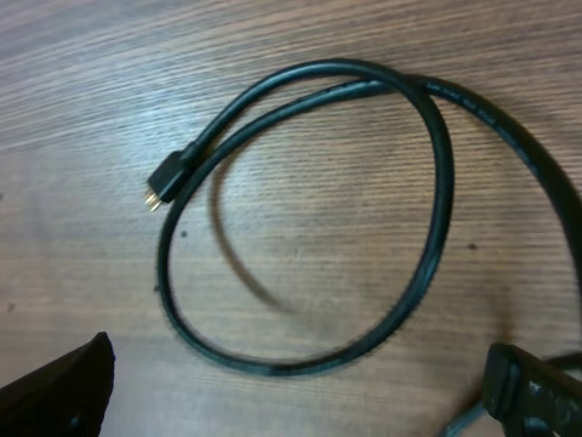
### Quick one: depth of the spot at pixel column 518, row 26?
approx. 0.133 m

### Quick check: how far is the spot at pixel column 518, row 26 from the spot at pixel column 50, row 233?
approx. 0.239 m

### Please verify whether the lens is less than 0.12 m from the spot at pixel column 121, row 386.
no

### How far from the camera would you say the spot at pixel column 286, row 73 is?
approx. 0.160 m

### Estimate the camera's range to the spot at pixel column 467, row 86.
approx. 0.140 m

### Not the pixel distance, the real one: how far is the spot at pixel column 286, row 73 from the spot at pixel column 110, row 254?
approx. 0.128 m

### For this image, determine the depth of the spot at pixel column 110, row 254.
approx. 0.205 m

